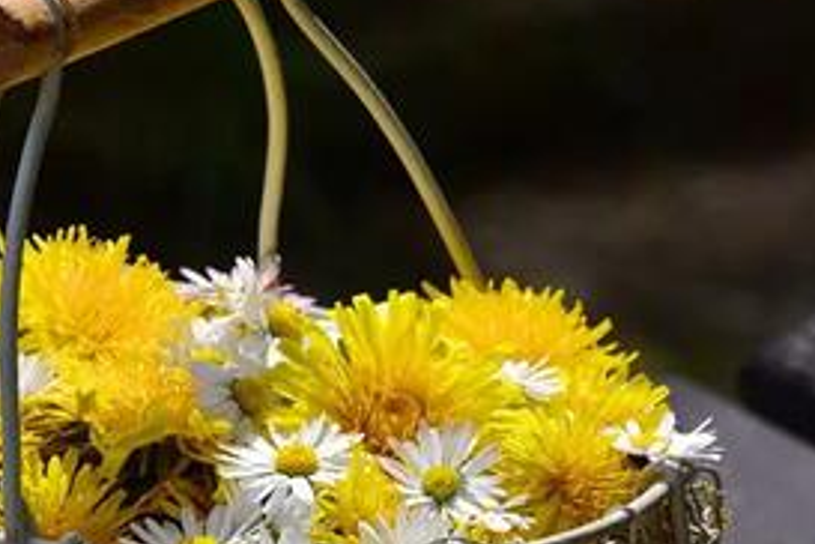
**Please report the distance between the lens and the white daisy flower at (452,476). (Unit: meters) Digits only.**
0.799

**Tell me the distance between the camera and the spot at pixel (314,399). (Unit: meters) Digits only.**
0.821

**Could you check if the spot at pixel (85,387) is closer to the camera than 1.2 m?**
yes

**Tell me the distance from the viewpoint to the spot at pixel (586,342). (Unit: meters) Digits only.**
0.850

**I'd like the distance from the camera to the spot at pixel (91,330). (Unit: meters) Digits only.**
0.837

